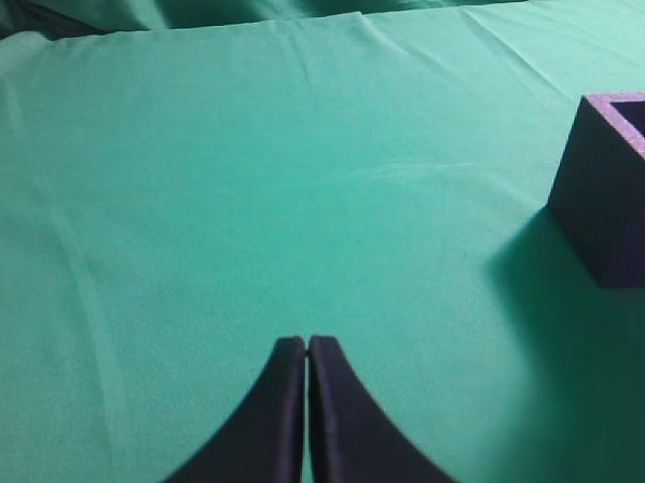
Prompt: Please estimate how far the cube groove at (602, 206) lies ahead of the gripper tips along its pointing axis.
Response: Around 6.9 inches.

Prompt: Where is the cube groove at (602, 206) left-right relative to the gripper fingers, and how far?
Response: Right: 6.3 inches.

